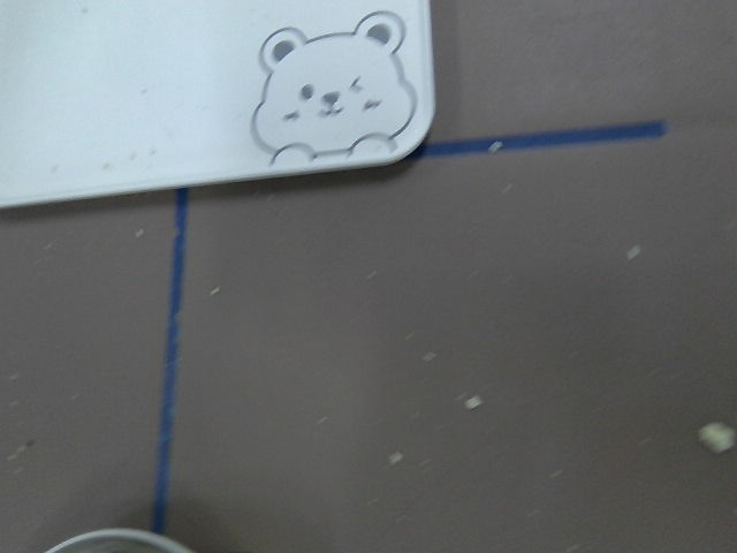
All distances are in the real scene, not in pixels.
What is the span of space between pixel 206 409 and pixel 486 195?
238 mm

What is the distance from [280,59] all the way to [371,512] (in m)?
0.32

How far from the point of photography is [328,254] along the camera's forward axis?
1.180ft

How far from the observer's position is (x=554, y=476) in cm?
32.0

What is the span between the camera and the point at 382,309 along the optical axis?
1.146 feet

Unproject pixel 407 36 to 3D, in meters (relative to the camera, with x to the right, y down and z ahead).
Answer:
(0.026, -0.165, 0.368)

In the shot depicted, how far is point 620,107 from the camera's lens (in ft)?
1.09

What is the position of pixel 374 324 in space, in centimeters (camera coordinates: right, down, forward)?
(0.3, 3.3, 34.9)

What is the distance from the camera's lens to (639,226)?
325mm

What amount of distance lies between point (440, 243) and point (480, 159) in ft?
0.20

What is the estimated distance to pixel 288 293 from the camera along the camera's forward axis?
0.36 m

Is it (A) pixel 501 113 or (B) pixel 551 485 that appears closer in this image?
(B) pixel 551 485

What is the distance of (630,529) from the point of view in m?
0.31

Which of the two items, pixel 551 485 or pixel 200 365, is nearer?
pixel 551 485

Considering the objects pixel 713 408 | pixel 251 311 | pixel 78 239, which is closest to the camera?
pixel 713 408

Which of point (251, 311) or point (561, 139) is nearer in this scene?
point (561, 139)

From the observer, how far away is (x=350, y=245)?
358 mm

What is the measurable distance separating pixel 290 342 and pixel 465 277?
0.408ft

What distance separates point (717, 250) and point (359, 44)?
0.27 metres

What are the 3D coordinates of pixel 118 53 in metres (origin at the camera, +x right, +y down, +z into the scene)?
(-0.195, -0.171, 0.412)

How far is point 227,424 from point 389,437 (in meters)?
0.11

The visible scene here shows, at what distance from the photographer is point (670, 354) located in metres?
0.32

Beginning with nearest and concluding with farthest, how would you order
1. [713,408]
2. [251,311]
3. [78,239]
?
[713,408] < [251,311] < [78,239]
